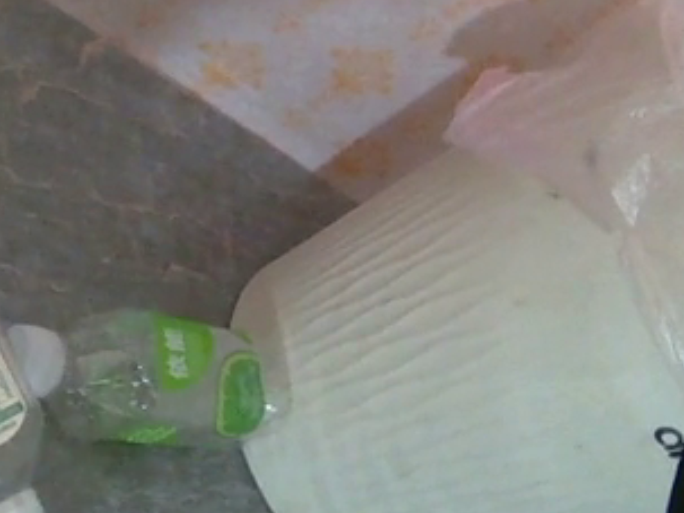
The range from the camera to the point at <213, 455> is 511 millimeters.
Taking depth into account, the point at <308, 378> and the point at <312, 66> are 240 millimeters apart.
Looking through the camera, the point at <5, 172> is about 467 millimeters away.
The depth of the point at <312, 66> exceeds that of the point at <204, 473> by 128 millimeters.
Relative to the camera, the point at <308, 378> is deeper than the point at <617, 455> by 82 millimeters.
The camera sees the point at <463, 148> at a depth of 477 millimeters.
